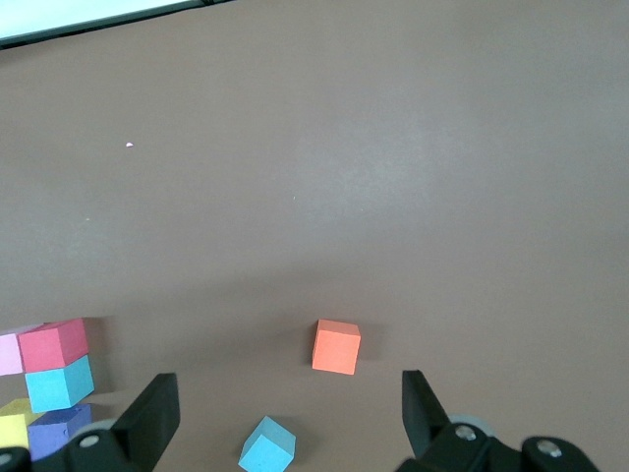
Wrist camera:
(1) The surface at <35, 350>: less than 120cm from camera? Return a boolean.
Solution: True
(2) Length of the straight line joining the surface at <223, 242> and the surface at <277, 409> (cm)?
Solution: I'd say 28.5cm.
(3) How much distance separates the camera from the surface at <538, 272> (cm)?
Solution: Approximately 59.9cm.
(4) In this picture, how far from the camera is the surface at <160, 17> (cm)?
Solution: Looks like 58.4cm.
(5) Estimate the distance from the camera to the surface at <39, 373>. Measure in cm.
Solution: 55.3cm.
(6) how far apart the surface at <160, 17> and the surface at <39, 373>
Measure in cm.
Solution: approx 56.6cm
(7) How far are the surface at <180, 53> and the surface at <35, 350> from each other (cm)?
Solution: Around 49.4cm, point to point.
